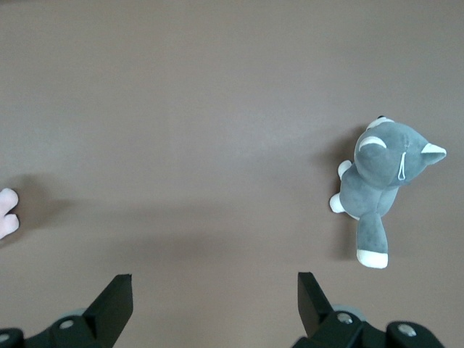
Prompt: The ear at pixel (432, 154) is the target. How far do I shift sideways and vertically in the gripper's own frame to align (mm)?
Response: 335 millimeters right and 60 millimeters up

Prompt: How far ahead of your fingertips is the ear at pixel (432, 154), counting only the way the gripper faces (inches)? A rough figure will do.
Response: 11 inches

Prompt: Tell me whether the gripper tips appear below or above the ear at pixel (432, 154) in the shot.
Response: below

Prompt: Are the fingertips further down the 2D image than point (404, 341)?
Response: no

